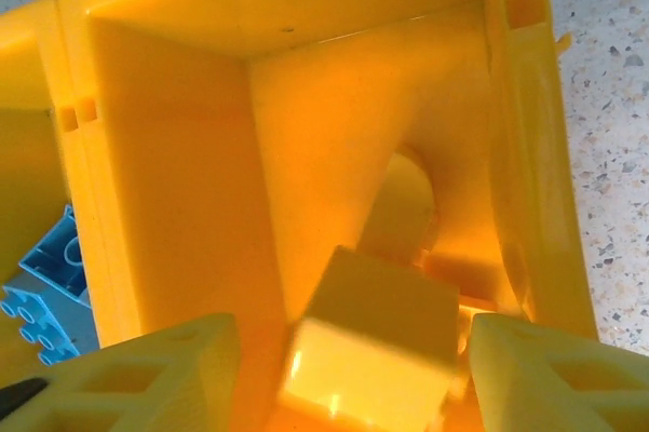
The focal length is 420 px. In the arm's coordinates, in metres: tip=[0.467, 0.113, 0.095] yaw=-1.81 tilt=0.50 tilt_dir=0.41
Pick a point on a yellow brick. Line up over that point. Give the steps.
Yellow brick: pixel (373, 355)
Where the gripper would land: (375, 305)
Offset right in the picture ≈ 0.001 m
Offset up in the picture ≈ -0.010 m
Picture right, in the arm's axes = (cos(yaw), sin(yaw)) = (cos(-1.81), sin(-1.81)) = (-0.237, -0.972)
Picture up, in the arm's axes = (-sin(yaw), cos(yaw)) = (0.972, -0.237)
Move = offset right × picture right + offset up × picture up = 0.001 × (-0.237, -0.972) + (-0.010) × (0.972, -0.237) = (-0.010, 0.001) m
Goal = tip + move = (0.467, 0.113) + (-0.010, 0.001) = (0.457, 0.114) m
Distance to move = √((-0.010)² + 0.001²) = 0.010 m
Lined up to begin with (within 0.02 m)? 0.010 < 0.02, so yes
